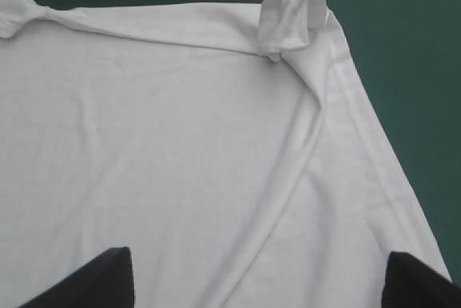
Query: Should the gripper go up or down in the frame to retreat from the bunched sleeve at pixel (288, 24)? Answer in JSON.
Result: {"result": "down"}
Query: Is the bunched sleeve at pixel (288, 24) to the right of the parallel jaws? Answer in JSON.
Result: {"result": true}
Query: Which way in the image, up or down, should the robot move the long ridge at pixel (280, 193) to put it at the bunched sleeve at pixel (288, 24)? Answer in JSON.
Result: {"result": "up"}
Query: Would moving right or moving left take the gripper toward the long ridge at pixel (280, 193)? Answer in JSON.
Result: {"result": "right"}
